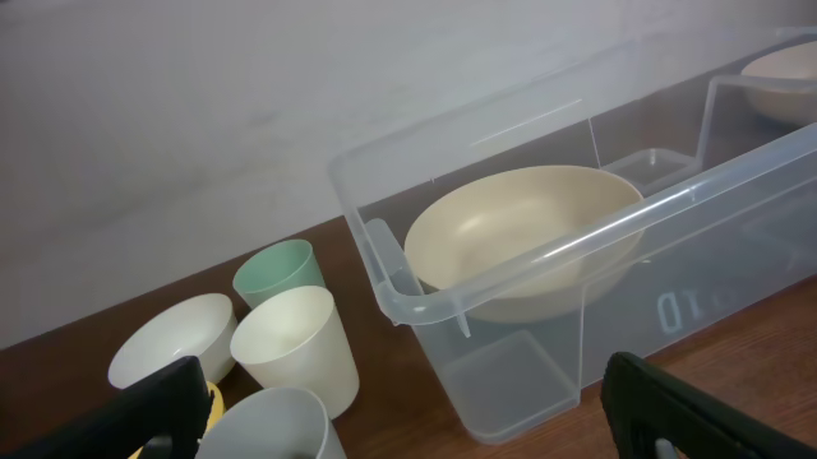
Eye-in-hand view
The cream bowl at (192, 330) is on the left or the right of the end effector?
[a] right
[b] left
b
From the tips of the fingers, how far forward along the approach axis is the cream bowl at (192, 330)?
[a] 0.277 m
[b] 0.837 m
[c] 1.456 m
[d] 0.482 m
a
